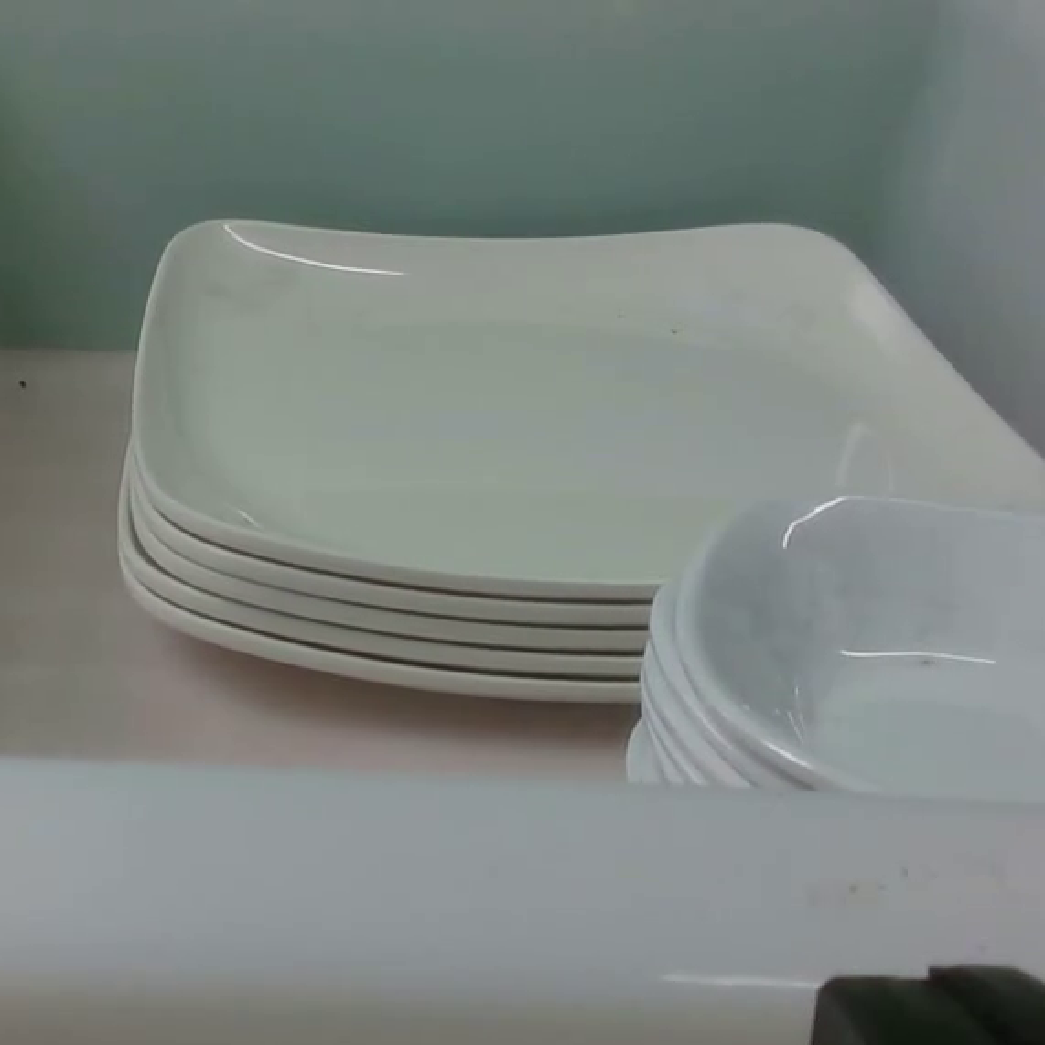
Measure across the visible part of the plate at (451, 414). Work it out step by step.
Real size ≈ 23.6 cm
Edges: (132, 409), (998, 415)
Size in the image = √((998 − 132)² + (415 − 409)²) = 866 px
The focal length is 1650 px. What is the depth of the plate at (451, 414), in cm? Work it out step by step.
Depth = focal length × real size / size in the image = 1650 × 23.6 / 866 = 45.0 cm
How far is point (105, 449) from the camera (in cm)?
52.8
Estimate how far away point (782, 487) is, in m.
0.466
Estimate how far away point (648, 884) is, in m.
0.139
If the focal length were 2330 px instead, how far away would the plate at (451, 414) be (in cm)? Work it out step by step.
Depth = focal length × real size / size in the image = 2330 × 23.6 / 866 = 63.5 cm
